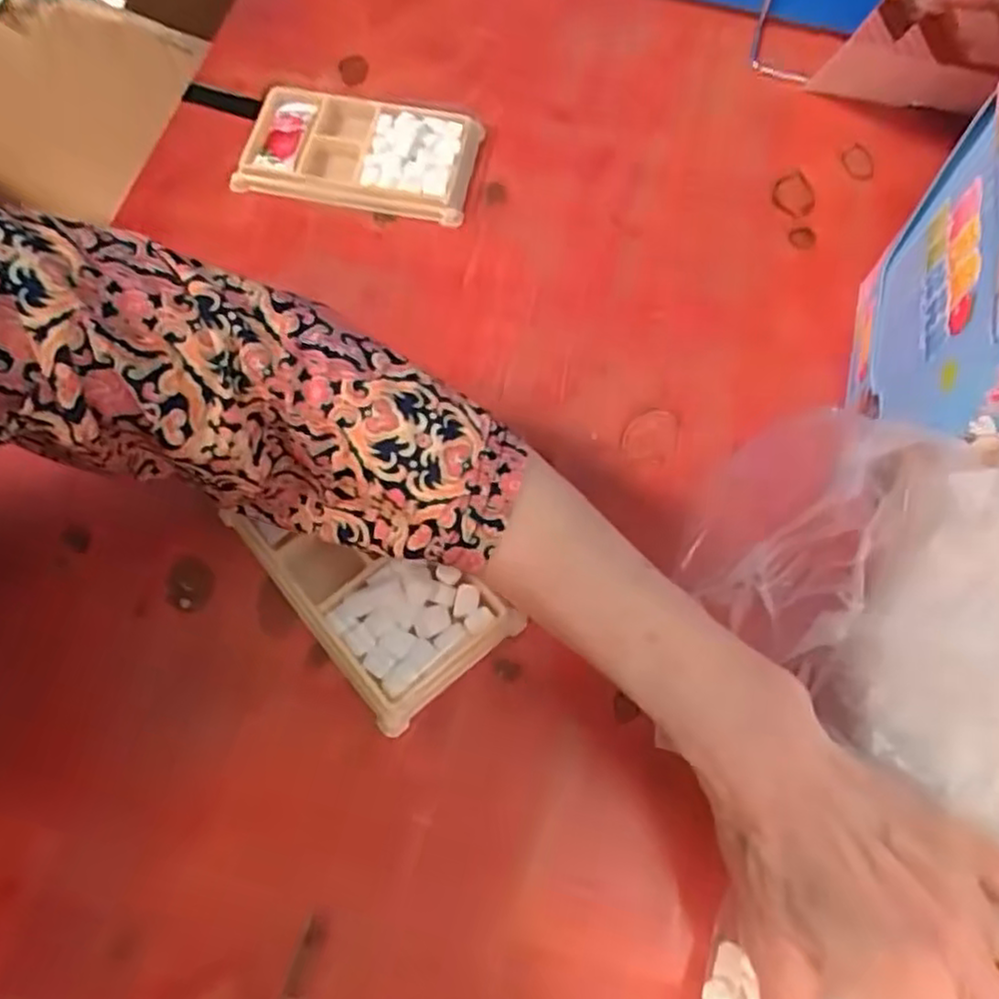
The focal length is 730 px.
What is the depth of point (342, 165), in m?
0.43
